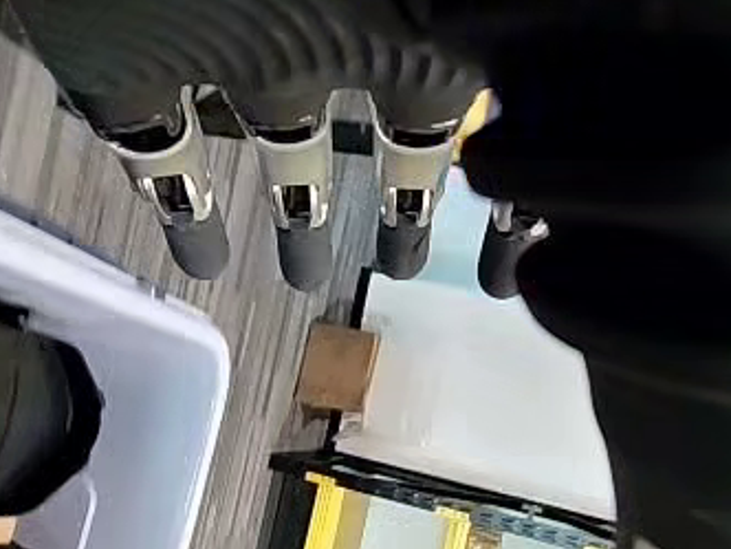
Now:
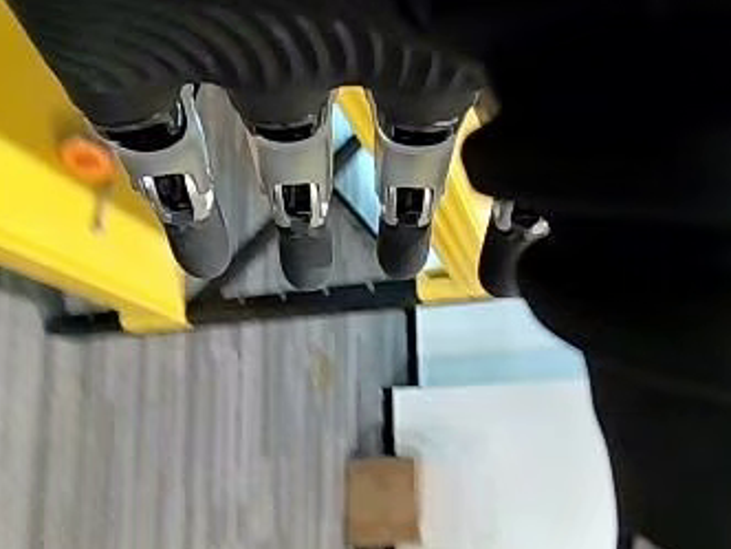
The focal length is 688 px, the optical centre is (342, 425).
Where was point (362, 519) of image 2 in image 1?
[314, 380]
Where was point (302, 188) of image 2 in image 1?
on the gripper
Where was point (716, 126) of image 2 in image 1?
on the gripper
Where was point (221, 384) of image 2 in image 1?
hidden
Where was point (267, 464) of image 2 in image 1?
[238, 300]
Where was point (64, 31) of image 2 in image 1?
on the gripper
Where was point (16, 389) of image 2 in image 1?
[23, 149]
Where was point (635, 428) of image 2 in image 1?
on the gripper
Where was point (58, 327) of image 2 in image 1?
[70, 102]
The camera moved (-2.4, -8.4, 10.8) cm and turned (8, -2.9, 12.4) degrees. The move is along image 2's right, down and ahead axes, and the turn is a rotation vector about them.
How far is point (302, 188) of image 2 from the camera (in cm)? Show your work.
Match in image 1: it moves with the camera, so can't triangulate
Estimated depth ≈ 15.6 cm
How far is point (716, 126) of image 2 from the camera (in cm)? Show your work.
Match in image 1: it moves with the camera, so can't triangulate
Estimated depth ≈ 4.7 cm
